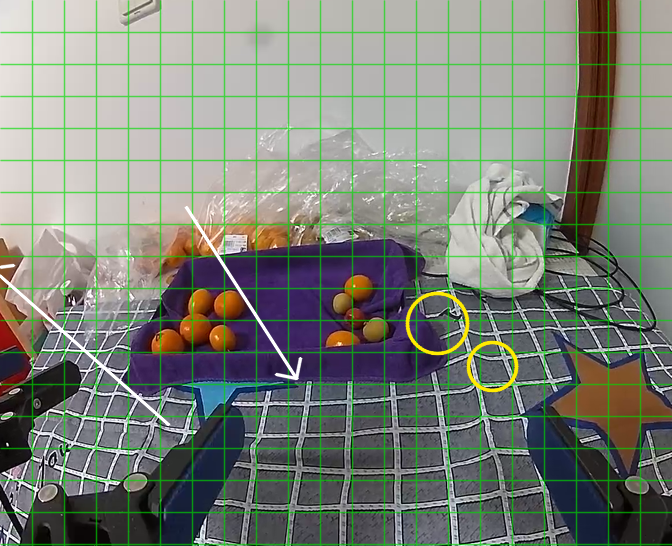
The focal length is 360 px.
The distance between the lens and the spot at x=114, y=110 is fifty-six centimetres.
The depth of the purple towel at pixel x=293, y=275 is fifty-two centimetres.
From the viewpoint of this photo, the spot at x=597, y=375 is twenty-nine centimetres away.
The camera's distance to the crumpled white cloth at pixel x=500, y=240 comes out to forty-one centimetres.
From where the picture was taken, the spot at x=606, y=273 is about forty-five centimetres away.
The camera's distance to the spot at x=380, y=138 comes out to fifty-nine centimetres.
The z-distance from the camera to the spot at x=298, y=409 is thirty-three centimetres.
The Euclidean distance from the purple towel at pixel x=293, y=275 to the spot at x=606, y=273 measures fifty centimetres.
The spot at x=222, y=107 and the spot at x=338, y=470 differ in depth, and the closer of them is the spot at x=338, y=470.
